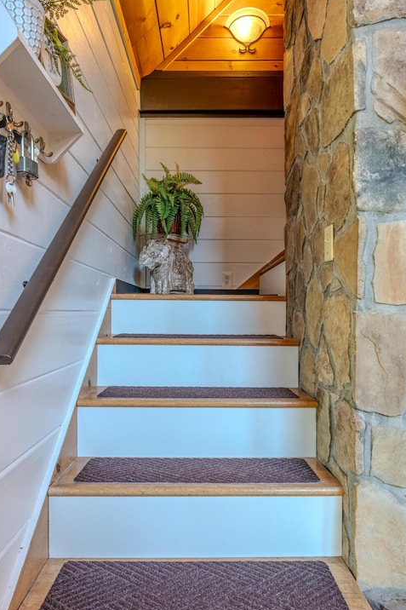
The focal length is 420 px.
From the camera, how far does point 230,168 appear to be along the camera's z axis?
3416 mm

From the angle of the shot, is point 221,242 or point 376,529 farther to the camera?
point 221,242

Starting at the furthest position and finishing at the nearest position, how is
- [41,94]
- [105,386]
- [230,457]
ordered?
[105,386]
[230,457]
[41,94]

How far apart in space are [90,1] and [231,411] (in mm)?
1328

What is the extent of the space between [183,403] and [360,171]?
0.96 metres

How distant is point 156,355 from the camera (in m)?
1.84

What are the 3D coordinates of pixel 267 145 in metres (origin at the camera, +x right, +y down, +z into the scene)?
(0.51, -1.26, 3.43)

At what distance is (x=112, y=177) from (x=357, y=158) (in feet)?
4.81

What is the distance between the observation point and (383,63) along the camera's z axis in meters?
1.28

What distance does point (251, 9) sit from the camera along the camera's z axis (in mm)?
3156

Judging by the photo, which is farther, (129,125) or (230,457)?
(129,125)

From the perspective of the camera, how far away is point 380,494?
1199 millimetres

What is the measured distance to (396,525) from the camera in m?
1.19

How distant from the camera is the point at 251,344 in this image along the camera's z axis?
183 cm

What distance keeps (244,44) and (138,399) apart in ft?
9.70

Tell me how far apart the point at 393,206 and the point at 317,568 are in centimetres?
108

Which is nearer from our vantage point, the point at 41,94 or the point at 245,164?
the point at 41,94

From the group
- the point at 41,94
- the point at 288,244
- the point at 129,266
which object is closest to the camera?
the point at 41,94

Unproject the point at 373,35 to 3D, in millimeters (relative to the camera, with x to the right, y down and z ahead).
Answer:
(498, -785, 1297)

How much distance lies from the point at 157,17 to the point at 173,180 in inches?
42.0

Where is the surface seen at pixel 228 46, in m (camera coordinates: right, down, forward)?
(0.19, -1.97, 3.36)

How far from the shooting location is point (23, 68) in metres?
0.98

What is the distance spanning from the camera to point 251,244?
3416 mm
